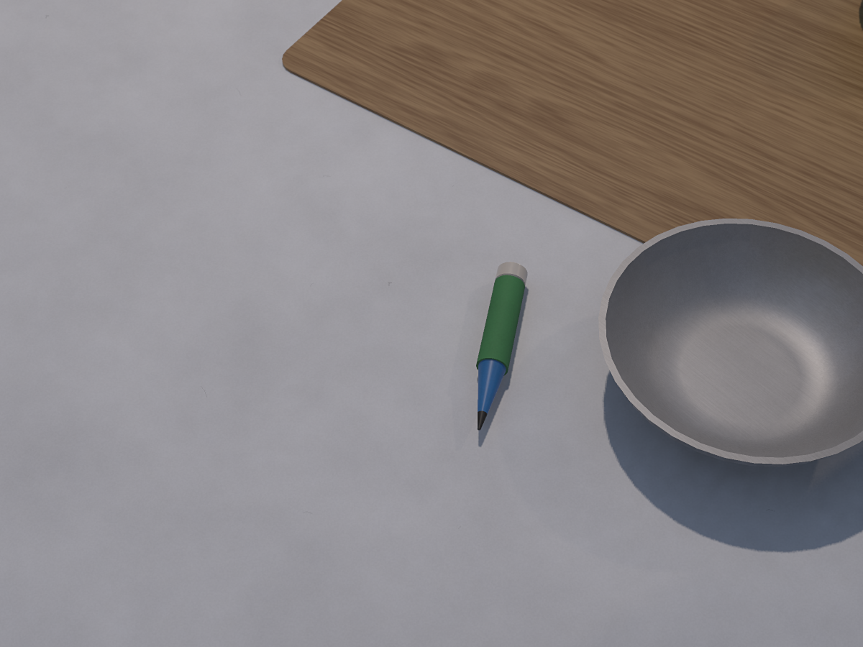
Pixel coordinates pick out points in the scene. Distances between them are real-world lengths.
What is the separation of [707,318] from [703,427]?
0.059m

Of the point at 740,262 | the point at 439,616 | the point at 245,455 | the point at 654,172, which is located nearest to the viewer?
the point at 439,616

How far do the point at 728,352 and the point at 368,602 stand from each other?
0.632ft

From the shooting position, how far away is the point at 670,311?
0.613m

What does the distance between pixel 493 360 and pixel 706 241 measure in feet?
0.363

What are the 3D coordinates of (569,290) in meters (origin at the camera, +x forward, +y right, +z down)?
(0.633, 0.063, -0.015)

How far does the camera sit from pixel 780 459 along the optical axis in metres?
0.538

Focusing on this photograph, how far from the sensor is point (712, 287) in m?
0.619

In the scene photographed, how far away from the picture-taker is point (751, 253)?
0.617 meters

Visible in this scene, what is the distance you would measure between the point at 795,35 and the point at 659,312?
0.216 meters

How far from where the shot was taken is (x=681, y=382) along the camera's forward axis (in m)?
0.595

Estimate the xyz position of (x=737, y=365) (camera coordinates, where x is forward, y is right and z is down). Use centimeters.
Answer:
(60.0, 13.2, 1.8)

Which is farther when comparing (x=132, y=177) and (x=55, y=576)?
(x=132, y=177)

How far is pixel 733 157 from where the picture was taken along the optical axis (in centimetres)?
68.2

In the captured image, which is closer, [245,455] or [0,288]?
[245,455]

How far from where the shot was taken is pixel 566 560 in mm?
549

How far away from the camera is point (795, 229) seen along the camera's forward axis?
24.01 inches
